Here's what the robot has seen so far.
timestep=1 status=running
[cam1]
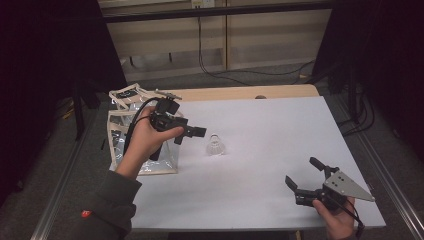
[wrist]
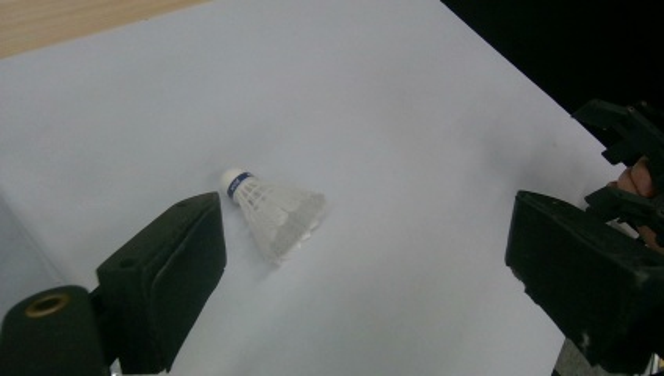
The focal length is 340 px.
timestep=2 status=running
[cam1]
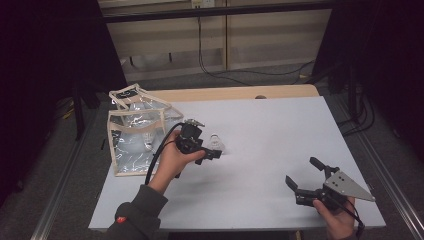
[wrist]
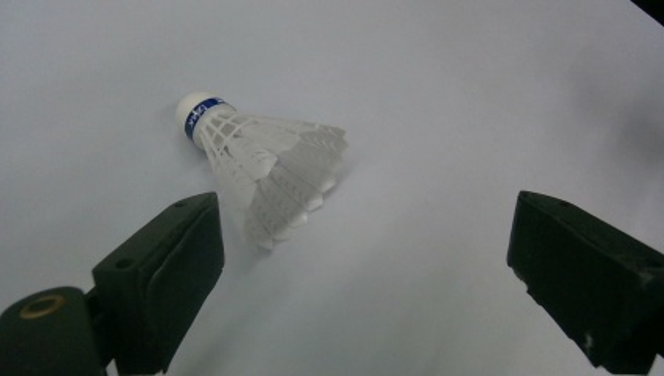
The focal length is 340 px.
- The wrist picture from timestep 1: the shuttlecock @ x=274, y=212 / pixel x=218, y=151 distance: 10.0 cm
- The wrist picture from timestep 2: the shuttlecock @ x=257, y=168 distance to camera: 12.2 cm
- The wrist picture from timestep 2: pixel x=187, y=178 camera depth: 16.7 cm
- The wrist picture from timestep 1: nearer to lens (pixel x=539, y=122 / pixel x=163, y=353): pixel x=163, y=353
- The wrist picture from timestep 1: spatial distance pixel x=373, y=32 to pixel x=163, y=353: 44.6 cm
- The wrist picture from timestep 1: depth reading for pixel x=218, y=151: 29.3 cm
